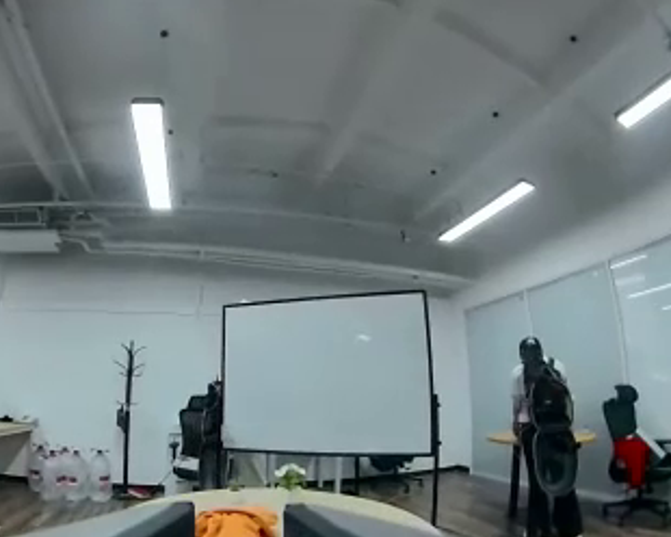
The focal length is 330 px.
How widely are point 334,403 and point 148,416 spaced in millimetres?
2473

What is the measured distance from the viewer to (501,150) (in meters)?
3.399

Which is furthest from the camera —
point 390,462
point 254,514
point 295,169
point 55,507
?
point 295,169

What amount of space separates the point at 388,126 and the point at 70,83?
2921 mm

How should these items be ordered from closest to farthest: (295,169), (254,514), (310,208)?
(254,514)
(295,169)
(310,208)

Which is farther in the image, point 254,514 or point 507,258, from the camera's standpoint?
point 507,258

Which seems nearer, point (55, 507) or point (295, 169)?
point (55, 507)

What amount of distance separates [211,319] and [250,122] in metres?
2.200

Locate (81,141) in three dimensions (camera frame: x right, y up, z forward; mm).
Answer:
(-2414, 1439, 2662)

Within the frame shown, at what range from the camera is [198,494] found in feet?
3.211

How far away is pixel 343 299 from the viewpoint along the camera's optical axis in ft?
6.127

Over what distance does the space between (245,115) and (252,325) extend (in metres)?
2.167

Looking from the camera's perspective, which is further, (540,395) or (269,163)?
(269,163)

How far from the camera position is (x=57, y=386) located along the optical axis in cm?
257.1

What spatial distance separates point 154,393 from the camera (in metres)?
2.999

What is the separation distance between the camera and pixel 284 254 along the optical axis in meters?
3.689

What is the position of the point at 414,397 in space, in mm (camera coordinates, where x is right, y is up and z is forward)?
(435, -648, 1656)

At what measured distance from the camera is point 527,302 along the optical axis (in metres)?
3.867

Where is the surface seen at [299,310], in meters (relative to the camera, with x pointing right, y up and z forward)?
(-0.198, -0.236, 1.862)

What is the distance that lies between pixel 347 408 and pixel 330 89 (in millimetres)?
2642

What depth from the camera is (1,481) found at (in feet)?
5.912

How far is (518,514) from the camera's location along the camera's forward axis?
2431mm

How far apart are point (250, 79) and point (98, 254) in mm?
2702
